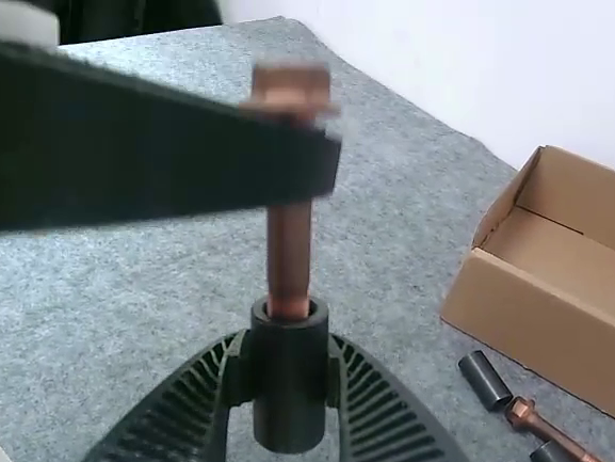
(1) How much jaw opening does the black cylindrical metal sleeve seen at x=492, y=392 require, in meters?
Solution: 0.018
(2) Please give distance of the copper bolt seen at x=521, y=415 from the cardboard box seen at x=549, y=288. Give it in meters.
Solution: 0.076
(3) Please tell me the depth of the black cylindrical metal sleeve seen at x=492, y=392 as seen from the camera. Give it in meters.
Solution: 0.292
